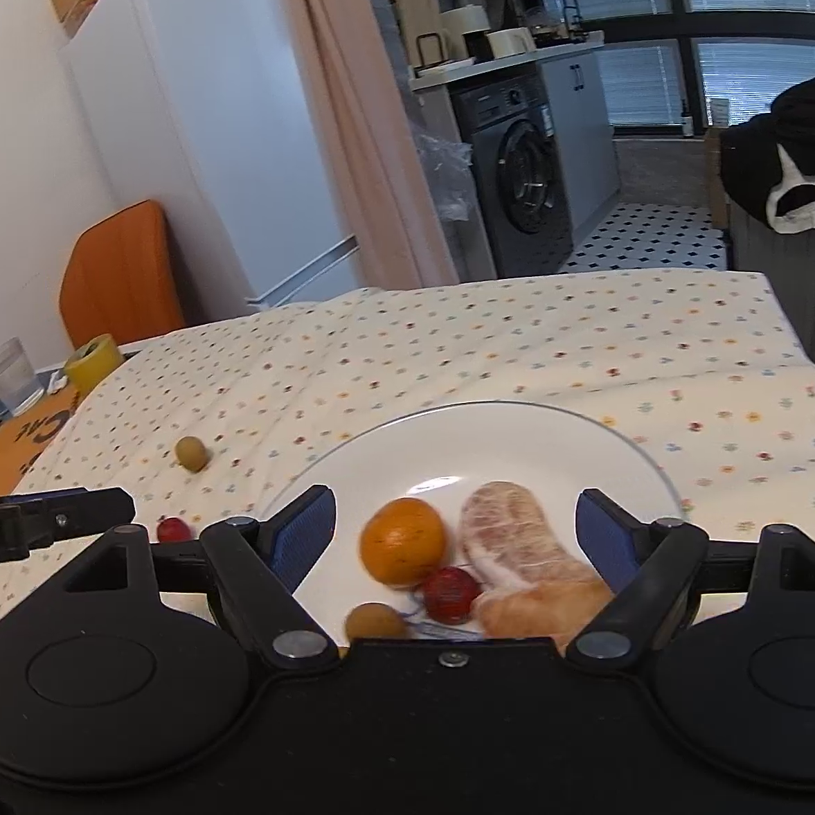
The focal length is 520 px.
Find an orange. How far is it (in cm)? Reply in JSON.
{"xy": [401, 541], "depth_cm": 21.9}
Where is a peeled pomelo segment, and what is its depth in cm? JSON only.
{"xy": [509, 530], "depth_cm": 22.6}
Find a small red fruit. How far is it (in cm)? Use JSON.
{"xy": [452, 595], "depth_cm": 20.3}
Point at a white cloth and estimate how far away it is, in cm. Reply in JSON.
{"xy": [509, 343], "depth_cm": 39.2}
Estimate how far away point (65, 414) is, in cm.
52.4
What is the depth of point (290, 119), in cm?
102.4
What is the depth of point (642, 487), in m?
0.21
